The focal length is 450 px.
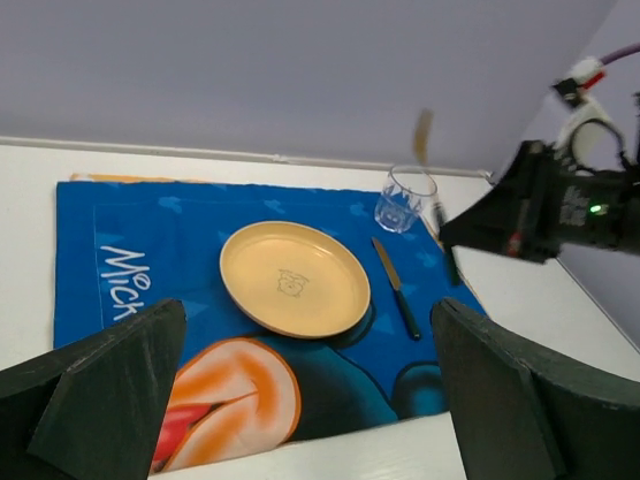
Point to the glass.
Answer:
[404, 198]

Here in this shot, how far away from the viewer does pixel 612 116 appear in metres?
0.825

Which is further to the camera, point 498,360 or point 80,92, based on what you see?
point 80,92

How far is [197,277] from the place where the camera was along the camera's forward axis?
550 millimetres

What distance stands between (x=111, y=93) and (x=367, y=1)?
0.402 m

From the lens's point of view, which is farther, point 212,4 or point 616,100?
point 616,100

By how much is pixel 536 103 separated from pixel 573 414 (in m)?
1.025

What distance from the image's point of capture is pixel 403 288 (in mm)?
655

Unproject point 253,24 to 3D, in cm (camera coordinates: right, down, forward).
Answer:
(-9.4, -30.7, 65.2)

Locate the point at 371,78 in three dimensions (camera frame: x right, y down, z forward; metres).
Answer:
(0.088, -0.276, 0.779)

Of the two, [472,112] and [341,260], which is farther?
[472,112]

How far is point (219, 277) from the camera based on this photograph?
0.561 meters

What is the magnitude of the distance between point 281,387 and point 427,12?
0.616 meters

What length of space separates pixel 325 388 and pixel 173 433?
0.166 meters

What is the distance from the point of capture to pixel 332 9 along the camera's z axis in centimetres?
67.3

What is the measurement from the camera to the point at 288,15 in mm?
658

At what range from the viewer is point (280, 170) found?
0.784 meters

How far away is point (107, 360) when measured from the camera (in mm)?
98
